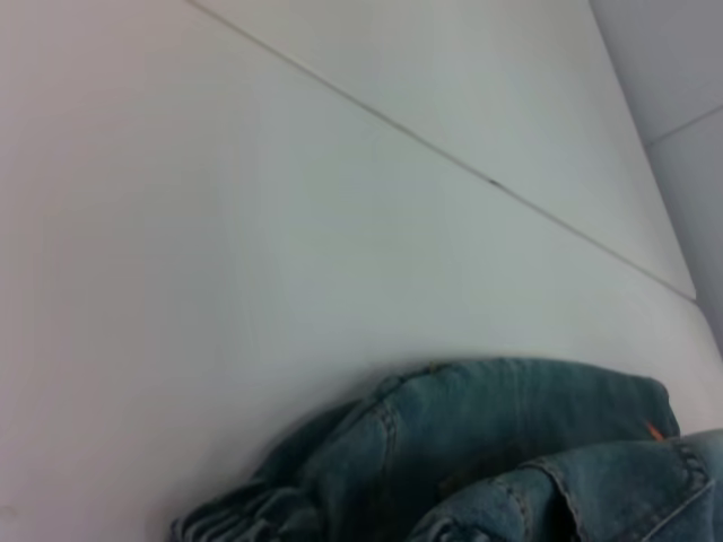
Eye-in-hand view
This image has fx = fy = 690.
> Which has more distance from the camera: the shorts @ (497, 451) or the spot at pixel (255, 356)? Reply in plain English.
Comparing how far the spot at pixel (255, 356) and the shorts @ (497, 451) are from the camera, the farther is the shorts @ (497, 451).
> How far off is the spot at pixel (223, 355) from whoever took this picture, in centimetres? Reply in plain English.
Relative to the camera, the spot at pixel (223, 355) sits at a depth of 26.0 centimetres.
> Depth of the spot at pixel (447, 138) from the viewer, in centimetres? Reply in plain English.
Looking through the camera, the spot at pixel (447, 138) is about 49.1 centimetres away.
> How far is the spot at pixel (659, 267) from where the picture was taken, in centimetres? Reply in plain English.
Looking through the camera, the spot at pixel (659, 267) is about 77.3 centimetres away.
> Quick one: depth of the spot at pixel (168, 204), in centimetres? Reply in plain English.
Seen from the camera, the spot at pixel (168, 204) lies at a depth of 27.0 centimetres.
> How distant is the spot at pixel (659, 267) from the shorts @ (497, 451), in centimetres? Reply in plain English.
As the crow flies, the shorts @ (497, 451) to the spot at pixel (659, 267) is 50.9 centimetres.
